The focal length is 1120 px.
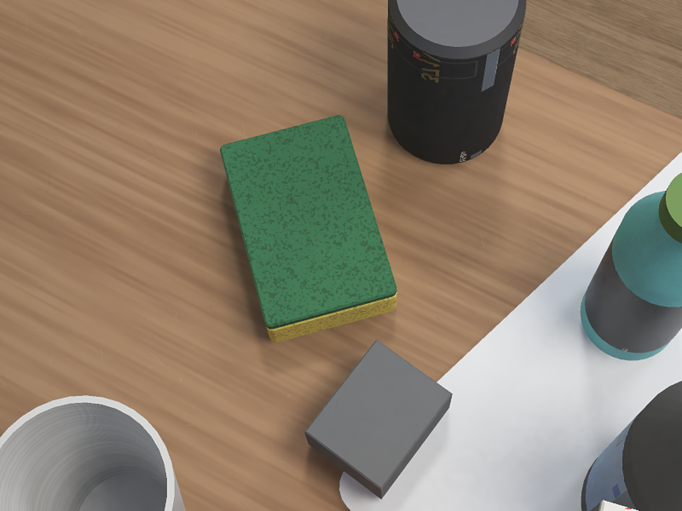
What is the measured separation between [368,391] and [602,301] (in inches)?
4.82

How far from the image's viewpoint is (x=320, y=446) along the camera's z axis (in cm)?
55.4

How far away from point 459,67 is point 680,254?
0.138 metres

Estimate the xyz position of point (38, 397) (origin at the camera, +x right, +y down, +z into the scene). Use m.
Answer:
(-0.160, 0.075, 0.593)

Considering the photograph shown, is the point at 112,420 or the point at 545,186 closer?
the point at 112,420

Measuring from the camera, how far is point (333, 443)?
544 millimetres

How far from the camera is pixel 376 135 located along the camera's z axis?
2.103 feet

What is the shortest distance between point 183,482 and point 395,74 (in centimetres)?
23.6

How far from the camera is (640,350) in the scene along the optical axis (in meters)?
0.567

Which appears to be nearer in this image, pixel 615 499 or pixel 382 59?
pixel 615 499

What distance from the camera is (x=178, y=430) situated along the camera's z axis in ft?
1.915

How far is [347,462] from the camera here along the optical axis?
21.28 inches

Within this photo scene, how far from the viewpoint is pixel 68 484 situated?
1.790 ft

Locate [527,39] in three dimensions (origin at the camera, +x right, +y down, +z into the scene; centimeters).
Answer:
(28.8, -33.4, 172.9)

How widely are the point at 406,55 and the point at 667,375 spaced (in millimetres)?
215

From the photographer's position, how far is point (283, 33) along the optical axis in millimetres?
668
